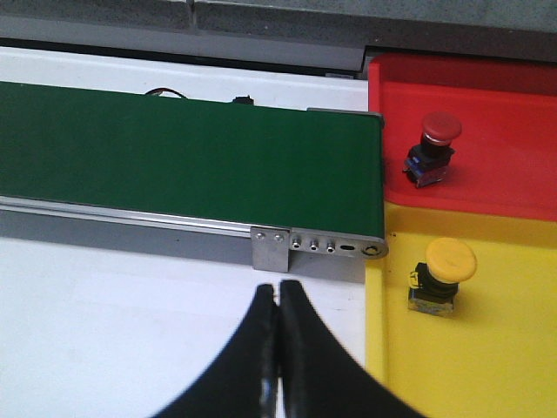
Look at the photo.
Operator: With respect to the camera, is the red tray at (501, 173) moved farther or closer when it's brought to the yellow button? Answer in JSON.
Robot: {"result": "closer"}
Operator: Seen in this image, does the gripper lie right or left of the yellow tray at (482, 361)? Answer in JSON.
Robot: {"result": "left"}
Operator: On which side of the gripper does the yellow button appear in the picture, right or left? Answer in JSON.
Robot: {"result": "right"}
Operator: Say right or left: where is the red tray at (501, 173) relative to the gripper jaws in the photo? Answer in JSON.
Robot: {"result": "right"}
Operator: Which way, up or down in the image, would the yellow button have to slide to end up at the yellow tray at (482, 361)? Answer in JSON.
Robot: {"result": "down"}
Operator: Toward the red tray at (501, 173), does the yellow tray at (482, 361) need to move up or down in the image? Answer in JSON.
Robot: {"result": "up"}
